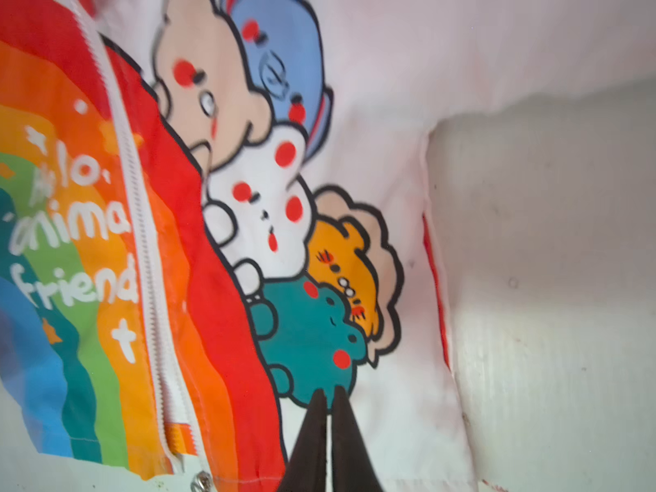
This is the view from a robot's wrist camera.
### Is pixel x=555, y=432 nearer than 0.2 m to the camera or not?
[a] Yes
[b] No
a

### Let me know the depth of pixel x=124, y=352.
[a] 0.205 m
[b] 0.110 m
a

### Find the distance between pixel x=202, y=61 and the camera.
[a] 0.265 m
[b] 0.152 m
b

### At what distance from the camera does pixel x=472, y=326 appear?
[a] 0.563 m
[b] 1.159 m
[c] 0.273 m
[d] 0.133 m
d

### What's the camera's distance to pixel x=323, y=70?
[a] 0.026 m
[b] 0.044 m
[c] 0.075 m
[d] 0.126 m
d

### Determine the distance from pixel x=323, y=70 to pixel x=386, y=448.
[a] 0.184 m
[b] 0.084 m
a

### is pixel x=261, y=213 closer than 0.088 m to the camera
[a] Yes
[b] No
b

### how far away is pixel x=386, y=448 from the camera in this shot
[a] 0.152 m
[b] 0.040 m
[c] 0.020 m
[d] 0.078 m
a

